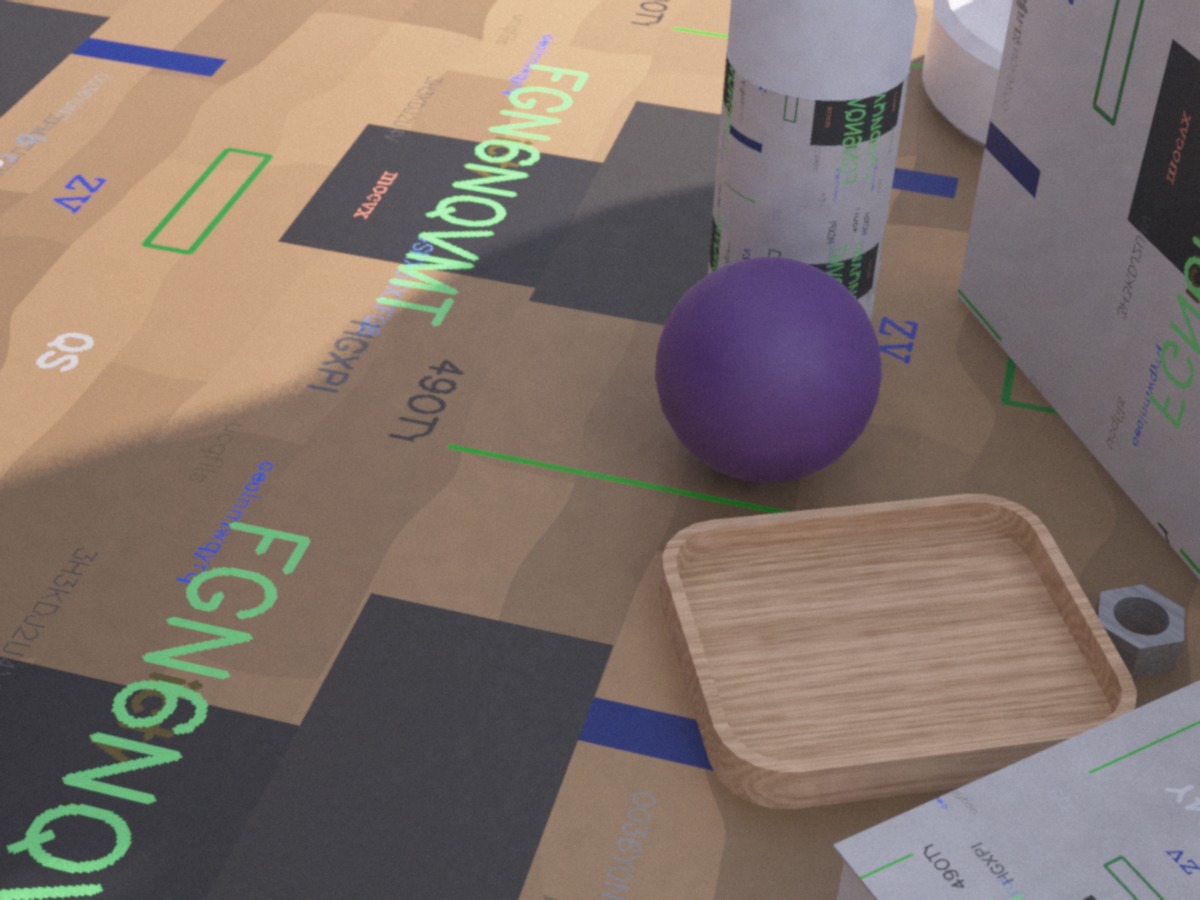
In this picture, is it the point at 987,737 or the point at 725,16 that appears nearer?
the point at 987,737

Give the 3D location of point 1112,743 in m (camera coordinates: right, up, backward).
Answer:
(0.102, -0.059, -0.365)

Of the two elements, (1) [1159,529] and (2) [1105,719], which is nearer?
(2) [1105,719]

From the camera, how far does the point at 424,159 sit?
59.2 cm

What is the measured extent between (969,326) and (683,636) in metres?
0.166

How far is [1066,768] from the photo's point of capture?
360 millimetres

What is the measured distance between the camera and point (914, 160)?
0.602m

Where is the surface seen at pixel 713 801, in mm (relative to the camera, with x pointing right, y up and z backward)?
(24, -75, -388)

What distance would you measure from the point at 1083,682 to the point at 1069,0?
170 millimetres

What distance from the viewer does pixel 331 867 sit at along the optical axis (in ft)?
1.217

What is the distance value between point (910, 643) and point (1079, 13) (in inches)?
6.40

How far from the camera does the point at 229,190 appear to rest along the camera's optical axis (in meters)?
0.573

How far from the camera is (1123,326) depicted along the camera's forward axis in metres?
0.458

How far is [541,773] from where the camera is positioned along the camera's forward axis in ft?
1.287

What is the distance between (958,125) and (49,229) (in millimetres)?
296

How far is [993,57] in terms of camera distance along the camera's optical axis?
59.0 centimetres

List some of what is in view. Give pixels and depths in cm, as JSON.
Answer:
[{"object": "ball", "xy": [768, 369], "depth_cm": 43.2}]

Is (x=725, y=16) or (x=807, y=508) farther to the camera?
(x=725, y=16)
